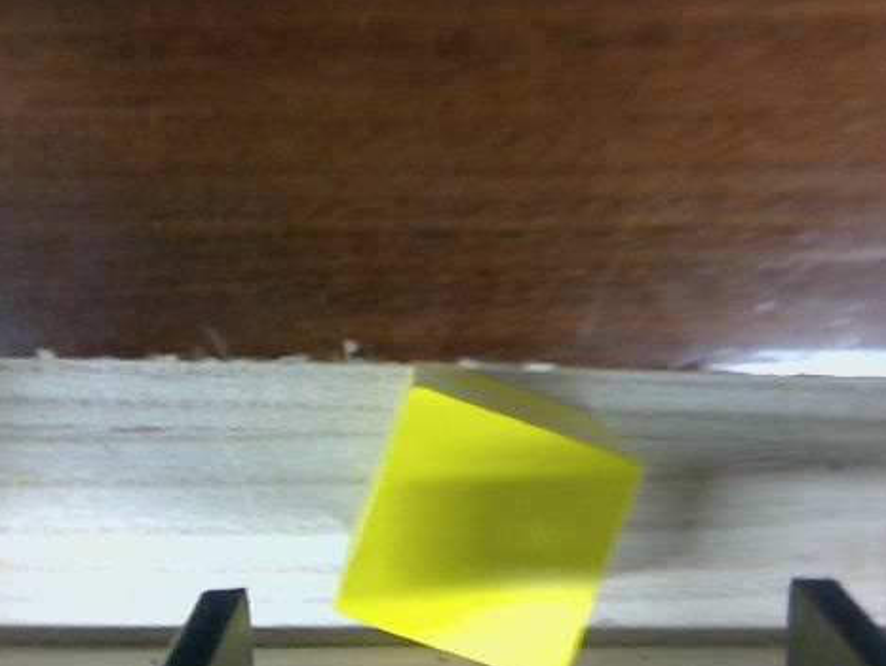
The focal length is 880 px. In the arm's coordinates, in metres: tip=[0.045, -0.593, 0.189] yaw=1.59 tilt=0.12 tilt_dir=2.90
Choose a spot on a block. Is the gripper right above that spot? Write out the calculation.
Block: pixel (487, 531)
Spot straight below the gripper: (499, 555)
Offset right in the image ≈ -0.002 m
Offset up in the image ≈ 0.005 m
Image right, in the arm's axes = (cos(yaw), sin(yaw)) = (cos(1.59), sin(1.59)) = (-0.019, 1.000)
Image up, in the arm's axes = (-sin(yaw), cos(yaw)) = (-1.000, -0.019)
Move = offset right * image right + offset up * image up = -0.002 * (-0.019, 1.000) + 0.005 * (-1.000, -0.019) = (-0.005, -0.002) m
Target = tip + move = (0.045, -0.593) + (-0.005, -0.002) = (0.040, -0.595) m
Length of the move = sqrt((-0.005)^2 + (-0.002)^2) = 0.005 m
Lined up (within 0.02 m)? 0.005 < 0.02, so yes
